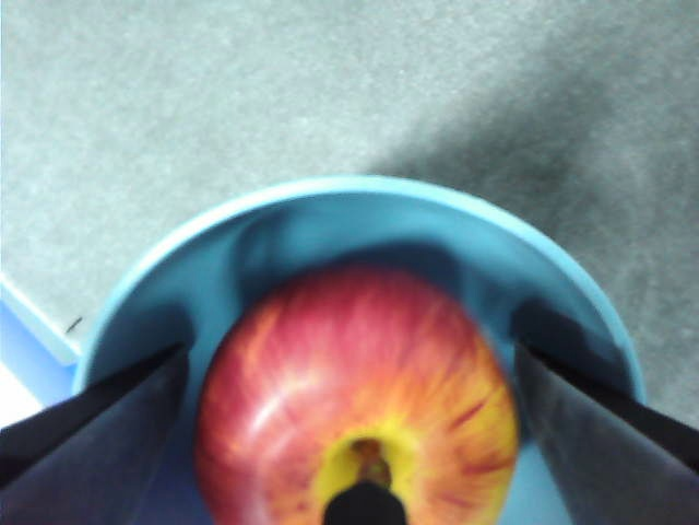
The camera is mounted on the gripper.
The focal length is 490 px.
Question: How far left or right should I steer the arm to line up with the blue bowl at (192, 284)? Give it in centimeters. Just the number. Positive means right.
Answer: -4.1

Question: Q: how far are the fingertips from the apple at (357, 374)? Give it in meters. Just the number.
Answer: 0.043

